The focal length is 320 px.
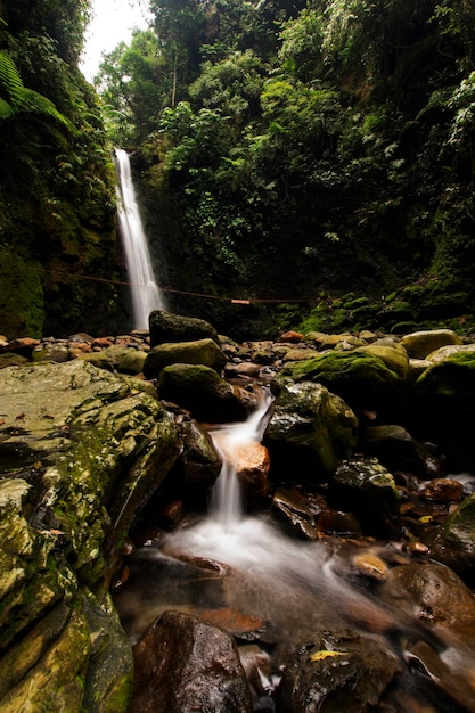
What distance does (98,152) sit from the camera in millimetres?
9078

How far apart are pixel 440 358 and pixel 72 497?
16.0ft

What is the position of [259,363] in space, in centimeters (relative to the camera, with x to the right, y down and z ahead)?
(56, 19, 814)

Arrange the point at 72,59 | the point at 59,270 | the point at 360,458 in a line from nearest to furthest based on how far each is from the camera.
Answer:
the point at 360,458 → the point at 59,270 → the point at 72,59

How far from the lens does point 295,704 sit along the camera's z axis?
1562mm

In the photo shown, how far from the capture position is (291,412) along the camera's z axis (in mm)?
4012

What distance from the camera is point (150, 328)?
273 inches

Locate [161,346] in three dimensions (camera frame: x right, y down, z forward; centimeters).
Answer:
(-137, -17, 566)

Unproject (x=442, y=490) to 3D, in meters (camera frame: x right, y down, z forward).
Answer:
(2.43, 1.59, 3.75)

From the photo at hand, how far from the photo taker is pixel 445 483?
380cm

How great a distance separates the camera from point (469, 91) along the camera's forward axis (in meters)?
7.29

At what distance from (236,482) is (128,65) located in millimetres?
23487

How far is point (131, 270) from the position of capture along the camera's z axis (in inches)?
414

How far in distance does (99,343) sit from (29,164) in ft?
14.2

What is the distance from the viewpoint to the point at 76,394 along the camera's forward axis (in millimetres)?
3102

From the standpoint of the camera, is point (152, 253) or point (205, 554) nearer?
point (205, 554)

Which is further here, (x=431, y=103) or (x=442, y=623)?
(x=431, y=103)

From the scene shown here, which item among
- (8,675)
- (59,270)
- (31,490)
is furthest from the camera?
(59,270)

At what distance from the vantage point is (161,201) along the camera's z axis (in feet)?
43.1

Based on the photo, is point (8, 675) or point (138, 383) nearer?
point (8, 675)

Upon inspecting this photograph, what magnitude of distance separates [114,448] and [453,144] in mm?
10388

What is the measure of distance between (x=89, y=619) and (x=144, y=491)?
1.19 metres

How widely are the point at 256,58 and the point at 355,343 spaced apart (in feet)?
50.8
